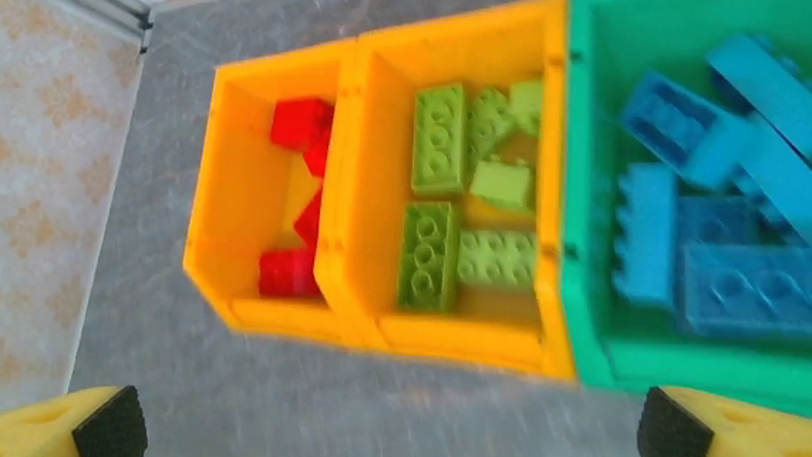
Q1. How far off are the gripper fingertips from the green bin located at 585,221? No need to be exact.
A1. 16cm

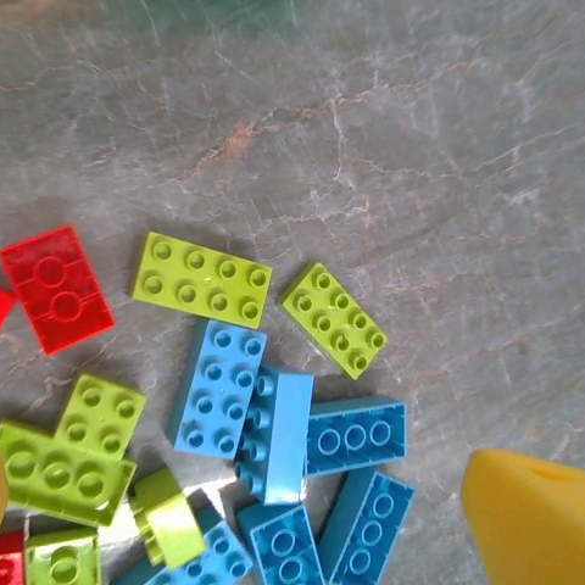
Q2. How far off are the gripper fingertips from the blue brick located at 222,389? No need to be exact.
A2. 14cm

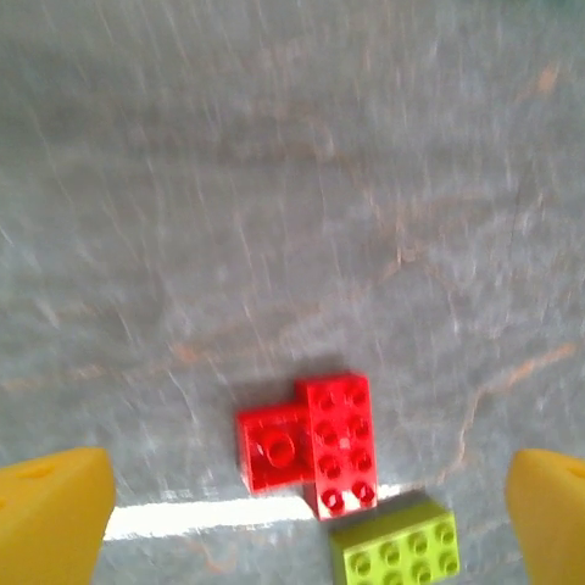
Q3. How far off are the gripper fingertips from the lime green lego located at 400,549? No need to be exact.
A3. 18cm

